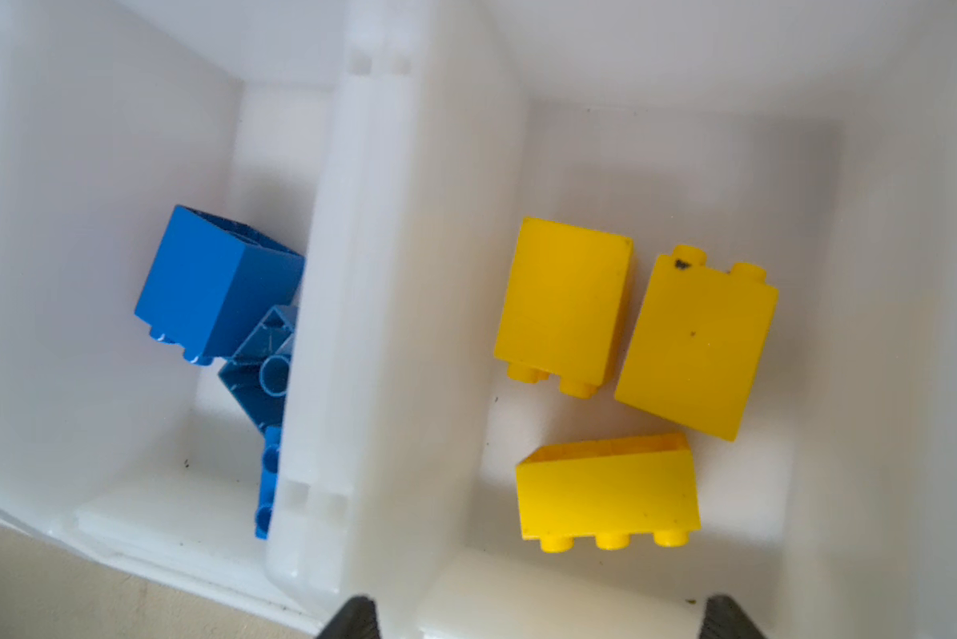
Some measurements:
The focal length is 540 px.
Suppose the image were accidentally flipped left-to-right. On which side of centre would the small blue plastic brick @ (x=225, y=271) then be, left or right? right
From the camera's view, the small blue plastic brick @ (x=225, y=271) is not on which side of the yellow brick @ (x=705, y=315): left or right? right
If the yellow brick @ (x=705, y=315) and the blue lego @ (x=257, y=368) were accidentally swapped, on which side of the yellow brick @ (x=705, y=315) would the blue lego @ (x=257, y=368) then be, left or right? right
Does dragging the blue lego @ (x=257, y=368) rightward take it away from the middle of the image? no
